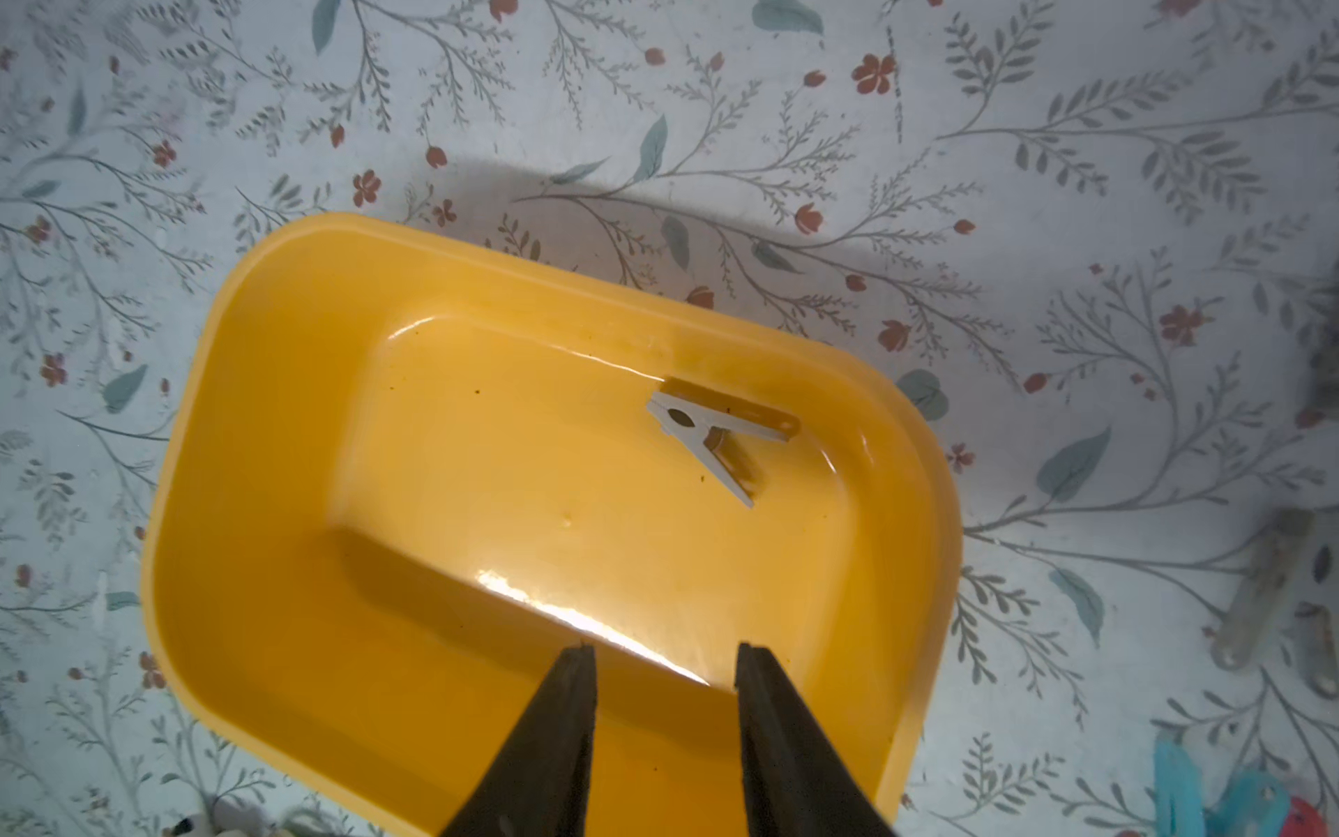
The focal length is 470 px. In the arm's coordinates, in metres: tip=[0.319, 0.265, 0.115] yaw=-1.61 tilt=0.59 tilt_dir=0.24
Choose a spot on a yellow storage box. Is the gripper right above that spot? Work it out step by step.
Yellow storage box: at (290, 508)
Spot straight below the gripper: (711, 568)
Offset right in the image ≈ -0.178 m
Offset up in the image ≈ 0.021 m
Image right, in the arm's axes = (cos(yaw), sin(yaw)) = (cos(-1.61), sin(-1.61)) = (-0.039, -0.999)
Image up, in the arm's axes = (-sin(yaw), cos(yaw)) = (0.999, -0.039)
Move = offset right · image right + offset up · image up = -0.178 · (-0.039, -0.999) + 0.021 · (0.999, -0.039) = (0.028, 0.177) m
Target = tip + move = (0.319, 0.265) + (0.028, 0.177) = (0.347, 0.442) m
Distance to move = √(0.028² + 0.177²) = 0.179 m
Lined up (within 0.02 m)? 0.179 ≥ 0.02, so no
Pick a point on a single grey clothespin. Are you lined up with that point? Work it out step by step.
Single grey clothespin: at (713, 434)
Spot straight below the gripper: (711, 568)
Offset right in the image ≈ 0.002 m
Offset up in the image ≈ 0.051 m
Image right, in the arm's axes = (cos(yaw), sin(yaw)) = (cos(-1.61), sin(-1.61)) = (-0.039, -0.999)
Image up, in the arm's axes = (-sin(yaw), cos(yaw)) = (0.999, -0.039)
Move = offset right · image right + offset up · image up = 0.002 · (-0.039, -0.999) + 0.051 · (0.999, -0.039) = (0.051, -0.004) m
Target = tip + move = (0.319, 0.265) + (0.051, -0.004) = (0.370, 0.261) m
Distance to move = √(0.051² + (-0.004)²) = 0.051 m
Lined up (within 0.02 m)? 0.051 ≥ 0.02, so no
